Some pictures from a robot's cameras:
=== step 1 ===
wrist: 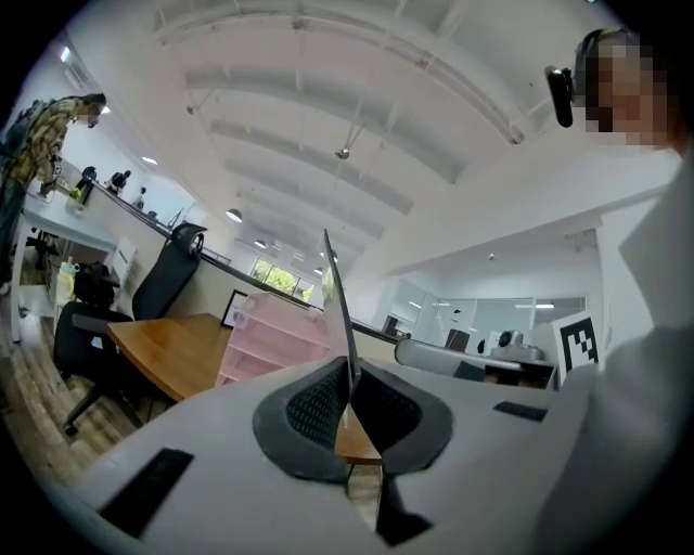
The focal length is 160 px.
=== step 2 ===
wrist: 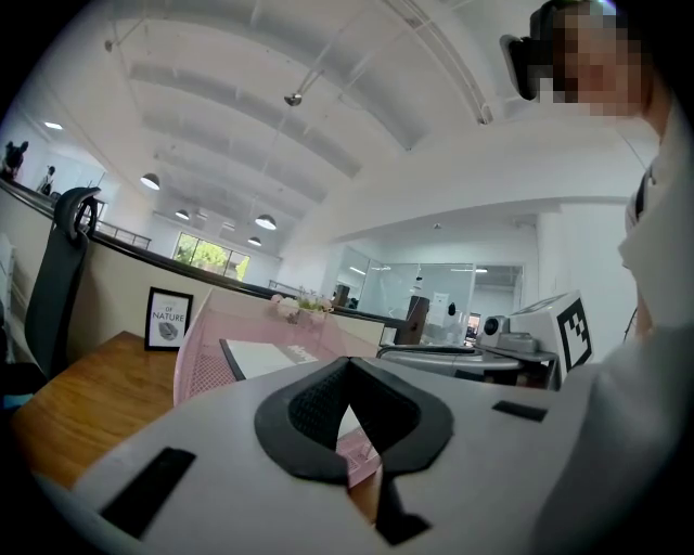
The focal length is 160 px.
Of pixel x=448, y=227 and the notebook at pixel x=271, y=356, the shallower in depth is the notebook at pixel x=271, y=356.
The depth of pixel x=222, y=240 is 4.9 metres.
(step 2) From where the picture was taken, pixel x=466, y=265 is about 2.9 metres away.
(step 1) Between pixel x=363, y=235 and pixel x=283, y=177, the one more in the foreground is pixel x=283, y=177.
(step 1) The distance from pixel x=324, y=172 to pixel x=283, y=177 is 1.4 metres.
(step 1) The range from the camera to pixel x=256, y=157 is 3.4 metres.
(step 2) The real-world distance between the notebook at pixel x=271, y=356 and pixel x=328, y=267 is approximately 3.5 metres.
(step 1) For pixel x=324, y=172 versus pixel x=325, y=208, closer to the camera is pixel x=324, y=172.
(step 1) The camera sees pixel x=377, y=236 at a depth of 5.0 metres.
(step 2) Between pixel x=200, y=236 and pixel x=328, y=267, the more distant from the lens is pixel x=200, y=236.
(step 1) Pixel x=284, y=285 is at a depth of 6.4 metres.
